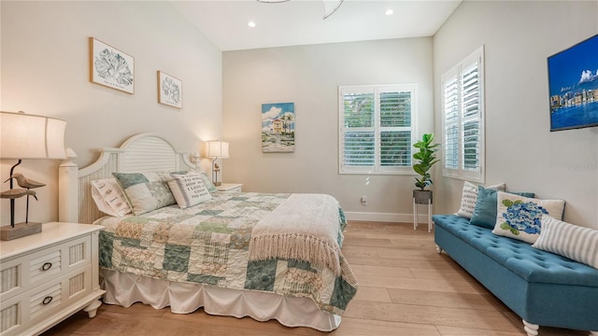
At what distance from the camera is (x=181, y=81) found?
10.8 ft

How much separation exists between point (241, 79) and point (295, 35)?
1.27 m

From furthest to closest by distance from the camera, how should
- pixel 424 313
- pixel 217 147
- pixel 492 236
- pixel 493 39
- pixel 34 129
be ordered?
1. pixel 217 147
2. pixel 493 39
3. pixel 492 236
4. pixel 424 313
5. pixel 34 129

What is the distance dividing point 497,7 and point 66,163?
167 inches

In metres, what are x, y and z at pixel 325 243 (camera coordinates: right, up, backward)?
(0.17, -0.48, -1.50)

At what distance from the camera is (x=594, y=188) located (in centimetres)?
154

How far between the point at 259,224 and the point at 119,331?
1.11 metres

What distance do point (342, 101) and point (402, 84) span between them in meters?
1.03

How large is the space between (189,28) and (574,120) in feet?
14.1

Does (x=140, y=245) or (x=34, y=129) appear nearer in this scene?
(x=34, y=129)

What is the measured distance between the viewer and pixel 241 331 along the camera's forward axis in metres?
1.53

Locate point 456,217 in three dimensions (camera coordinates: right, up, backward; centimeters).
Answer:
(179, -56, -267)

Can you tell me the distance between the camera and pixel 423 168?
356 centimetres

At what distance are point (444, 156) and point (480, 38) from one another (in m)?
1.60

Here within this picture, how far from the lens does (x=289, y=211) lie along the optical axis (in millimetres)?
2014

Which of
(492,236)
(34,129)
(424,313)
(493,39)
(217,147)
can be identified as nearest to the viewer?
(34,129)

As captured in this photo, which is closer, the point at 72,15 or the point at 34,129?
the point at 34,129

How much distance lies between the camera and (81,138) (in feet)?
6.70

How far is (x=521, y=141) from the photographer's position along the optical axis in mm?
2148

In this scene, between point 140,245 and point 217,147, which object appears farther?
point 217,147

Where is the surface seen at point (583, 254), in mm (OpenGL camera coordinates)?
(1752, -532, -1446)

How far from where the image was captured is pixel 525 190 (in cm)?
212

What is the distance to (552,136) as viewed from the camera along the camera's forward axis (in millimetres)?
1831
